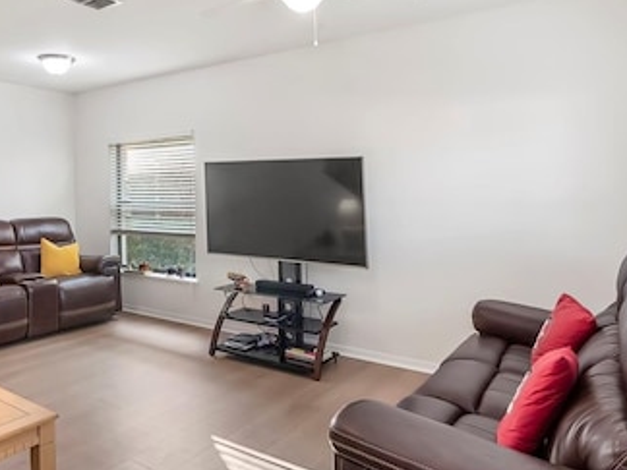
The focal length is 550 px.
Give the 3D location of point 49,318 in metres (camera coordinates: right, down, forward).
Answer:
(-2.52, 0.79, 4.83)

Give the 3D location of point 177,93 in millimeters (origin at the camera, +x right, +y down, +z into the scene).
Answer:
(-1428, -1459, 5594)

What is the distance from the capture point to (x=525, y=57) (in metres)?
4.06

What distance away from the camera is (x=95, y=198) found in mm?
6318

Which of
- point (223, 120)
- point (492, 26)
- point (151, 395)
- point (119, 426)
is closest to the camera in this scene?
point (119, 426)

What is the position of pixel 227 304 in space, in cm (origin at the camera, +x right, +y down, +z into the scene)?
(-74, 59, 455)

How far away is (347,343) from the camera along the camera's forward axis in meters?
4.71

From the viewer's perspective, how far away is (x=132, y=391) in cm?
355

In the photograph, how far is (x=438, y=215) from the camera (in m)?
4.33

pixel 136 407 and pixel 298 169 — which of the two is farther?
pixel 298 169

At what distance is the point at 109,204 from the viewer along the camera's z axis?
621 centimetres

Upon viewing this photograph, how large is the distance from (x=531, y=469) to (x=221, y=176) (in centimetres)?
390

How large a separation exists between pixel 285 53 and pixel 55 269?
3135 mm

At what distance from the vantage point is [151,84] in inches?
227

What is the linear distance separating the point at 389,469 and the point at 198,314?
4.35 m

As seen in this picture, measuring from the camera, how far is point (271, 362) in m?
4.32

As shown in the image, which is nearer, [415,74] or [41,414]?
[41,414]

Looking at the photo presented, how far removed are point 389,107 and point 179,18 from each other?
5.63 ft

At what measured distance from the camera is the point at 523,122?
4.05 metres

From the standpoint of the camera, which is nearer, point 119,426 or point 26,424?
point 26,424

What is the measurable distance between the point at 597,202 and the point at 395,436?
2918 millimetres

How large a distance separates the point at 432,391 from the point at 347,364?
6.70 feet

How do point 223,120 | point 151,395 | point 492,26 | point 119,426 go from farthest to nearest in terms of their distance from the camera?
1. point 223,120
2. point 492,26
3. point 151,395
4. point 119,426
